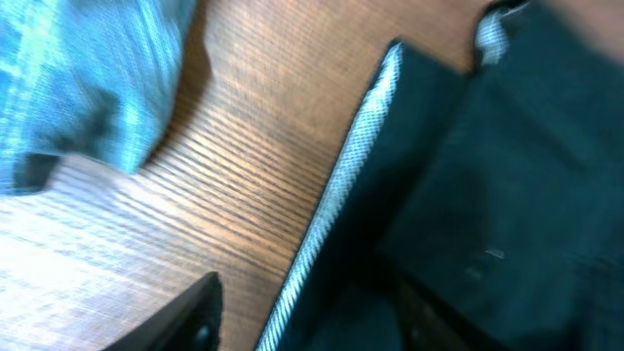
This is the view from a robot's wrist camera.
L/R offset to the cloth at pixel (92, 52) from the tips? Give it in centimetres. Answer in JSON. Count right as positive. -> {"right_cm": -5.4}
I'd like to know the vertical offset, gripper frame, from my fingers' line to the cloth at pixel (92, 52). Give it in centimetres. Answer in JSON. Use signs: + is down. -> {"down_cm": -6.6}
